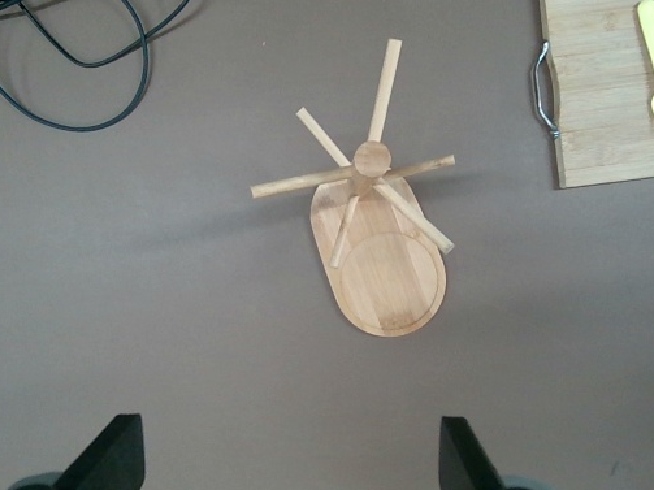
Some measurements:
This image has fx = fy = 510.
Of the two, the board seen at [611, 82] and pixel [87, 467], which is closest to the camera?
Should be pixel [87, 467].
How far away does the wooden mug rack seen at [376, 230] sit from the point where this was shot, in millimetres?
It's roughly 613 mm from the lens.
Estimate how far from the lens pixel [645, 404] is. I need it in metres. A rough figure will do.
0.63 m or so.
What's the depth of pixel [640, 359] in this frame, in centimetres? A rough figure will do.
62 cm from the camera.
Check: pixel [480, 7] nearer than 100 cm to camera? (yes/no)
Yes.
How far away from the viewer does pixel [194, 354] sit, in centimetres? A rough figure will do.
Roughly 63 cm from the viewpoint.
